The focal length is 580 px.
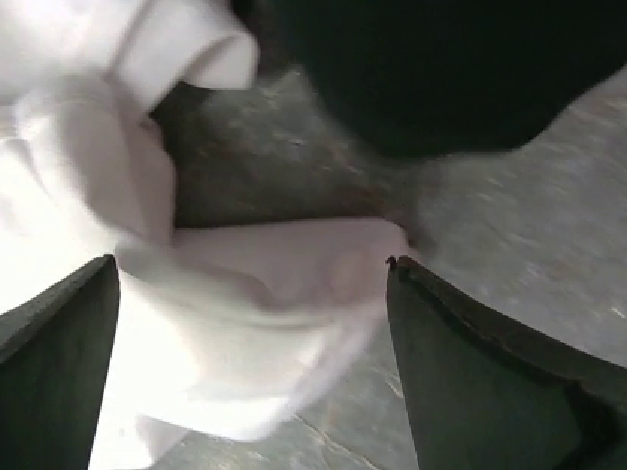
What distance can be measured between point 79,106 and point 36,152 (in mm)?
19

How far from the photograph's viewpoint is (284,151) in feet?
0.733

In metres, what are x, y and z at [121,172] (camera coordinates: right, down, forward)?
(-0.057, -0.019, 0.167)

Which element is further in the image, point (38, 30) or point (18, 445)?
point (38, 30)

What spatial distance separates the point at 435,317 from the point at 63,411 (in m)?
0.070

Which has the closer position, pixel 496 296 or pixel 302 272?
pixel 302 272

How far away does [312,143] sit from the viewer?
0.728ft

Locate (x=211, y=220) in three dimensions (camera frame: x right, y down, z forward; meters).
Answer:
(-0.042, -0.006, 0.234)

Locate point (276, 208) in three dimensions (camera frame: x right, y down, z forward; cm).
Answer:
(-1.5, -1.1, 23.1)

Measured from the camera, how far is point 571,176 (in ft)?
0.720

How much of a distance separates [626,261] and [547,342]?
15.3 cm

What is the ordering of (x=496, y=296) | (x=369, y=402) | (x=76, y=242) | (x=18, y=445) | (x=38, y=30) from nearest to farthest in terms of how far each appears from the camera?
(x=18, y=445)
(x=76, y=242)
(x=38, y=30)
(x=496, y=296)
(x=369, y=402)

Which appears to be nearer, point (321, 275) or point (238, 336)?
point (238, 336)

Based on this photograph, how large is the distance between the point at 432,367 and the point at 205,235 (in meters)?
0.137

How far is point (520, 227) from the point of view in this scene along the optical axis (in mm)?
227

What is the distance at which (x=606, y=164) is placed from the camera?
21.7cm

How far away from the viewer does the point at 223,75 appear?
0.630 ft

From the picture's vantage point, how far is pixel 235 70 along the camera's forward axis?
0.622ft

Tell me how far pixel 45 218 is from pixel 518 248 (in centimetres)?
16.9

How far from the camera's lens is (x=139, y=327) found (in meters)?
0.163

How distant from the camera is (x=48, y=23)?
0.585 ft

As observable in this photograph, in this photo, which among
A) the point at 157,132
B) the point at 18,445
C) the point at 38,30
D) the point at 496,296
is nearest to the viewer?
the point at 18,445

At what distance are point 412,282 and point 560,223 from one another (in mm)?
122
